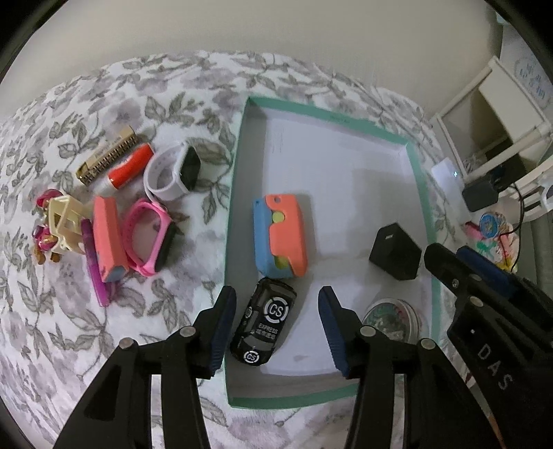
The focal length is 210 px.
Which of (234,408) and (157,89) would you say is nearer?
(234,408)

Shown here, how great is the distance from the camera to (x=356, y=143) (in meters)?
0.241

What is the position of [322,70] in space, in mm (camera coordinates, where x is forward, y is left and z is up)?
(283, -83, 295)

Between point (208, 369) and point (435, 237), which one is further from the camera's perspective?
point (435, 237)

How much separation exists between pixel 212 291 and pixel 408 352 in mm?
148

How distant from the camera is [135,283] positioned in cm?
15.3

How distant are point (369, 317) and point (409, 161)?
217 millimetres

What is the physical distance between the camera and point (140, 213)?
0.547ft

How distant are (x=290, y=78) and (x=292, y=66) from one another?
0.041 m

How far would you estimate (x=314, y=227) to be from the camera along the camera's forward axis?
19.8 centimetres

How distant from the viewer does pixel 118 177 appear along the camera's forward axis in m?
0.153

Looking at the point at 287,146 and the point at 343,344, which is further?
the point at 287,146

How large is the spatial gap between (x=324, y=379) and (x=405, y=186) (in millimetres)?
254

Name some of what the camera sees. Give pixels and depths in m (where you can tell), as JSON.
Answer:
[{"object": "metal-lidded jar", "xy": [394, 317]}, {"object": "orange tube", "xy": [130, 165], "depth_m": 0.156}, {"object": "small black box", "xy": [395, 254], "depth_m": 0.179}, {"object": "beige clip", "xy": [64, 221]}, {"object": "black toy car", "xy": [263, 324], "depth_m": 0.140}, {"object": "white smartwatch", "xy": [173, 172]}]

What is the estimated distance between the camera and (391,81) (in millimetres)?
314

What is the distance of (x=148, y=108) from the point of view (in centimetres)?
19.3

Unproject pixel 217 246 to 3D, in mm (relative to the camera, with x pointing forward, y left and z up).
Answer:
(177, 50, -8)

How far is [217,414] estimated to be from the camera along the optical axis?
13.6 cm
